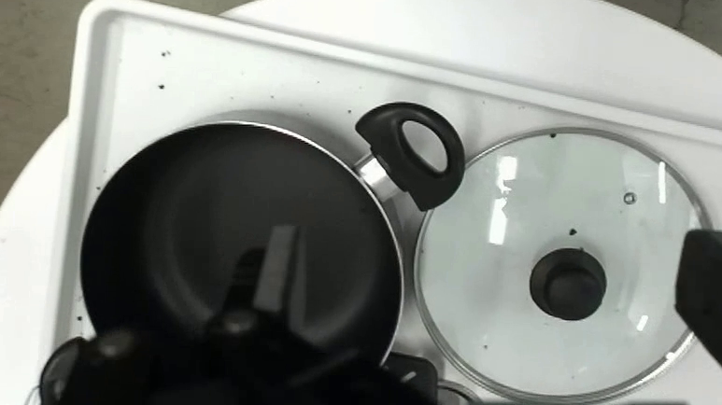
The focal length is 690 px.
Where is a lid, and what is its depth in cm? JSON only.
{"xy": [551, 240], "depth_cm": 58.8}
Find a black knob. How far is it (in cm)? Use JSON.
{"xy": [568, 282], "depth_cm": 55.2}
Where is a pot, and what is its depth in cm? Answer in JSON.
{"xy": [235, 176], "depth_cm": 60.9}
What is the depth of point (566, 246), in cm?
58.7
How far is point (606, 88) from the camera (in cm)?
55.6
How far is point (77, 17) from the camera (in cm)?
143.5
